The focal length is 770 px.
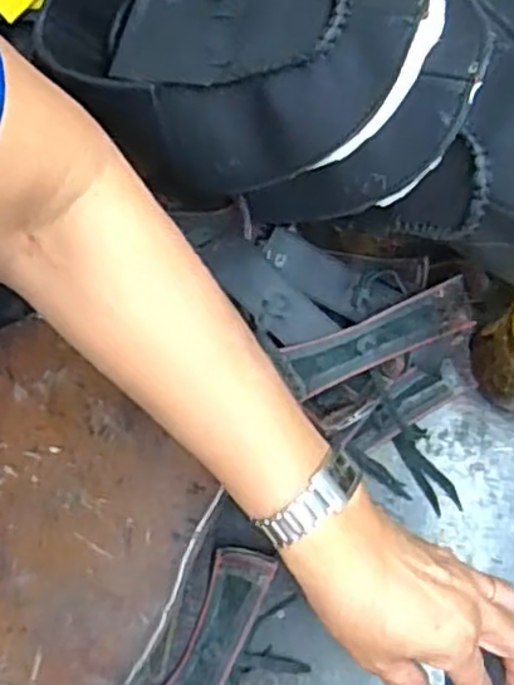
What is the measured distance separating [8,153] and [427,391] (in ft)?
0.94

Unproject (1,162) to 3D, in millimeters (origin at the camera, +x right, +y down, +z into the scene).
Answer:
(-92, -66, 296)

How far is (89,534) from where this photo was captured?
470 millimetres

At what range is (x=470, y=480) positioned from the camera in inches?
18.28

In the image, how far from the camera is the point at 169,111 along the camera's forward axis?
1.430ft

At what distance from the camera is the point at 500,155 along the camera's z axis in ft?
1.14

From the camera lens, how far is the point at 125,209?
340mm

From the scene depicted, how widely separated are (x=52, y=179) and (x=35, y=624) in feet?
0.90

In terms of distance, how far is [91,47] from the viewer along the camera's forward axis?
1.773 feet

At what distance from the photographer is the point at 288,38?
393 millimetres

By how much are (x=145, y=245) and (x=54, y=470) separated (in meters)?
0.20

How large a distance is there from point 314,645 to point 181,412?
7.38 inches

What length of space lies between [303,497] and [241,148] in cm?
19.6

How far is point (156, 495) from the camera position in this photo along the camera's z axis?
47.1cm

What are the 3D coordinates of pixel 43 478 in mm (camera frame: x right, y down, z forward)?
(-126, 82, 483)

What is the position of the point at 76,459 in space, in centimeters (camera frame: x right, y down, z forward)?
(-10.7, 7.0, 48.1)

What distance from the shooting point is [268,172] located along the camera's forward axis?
17.00 inches
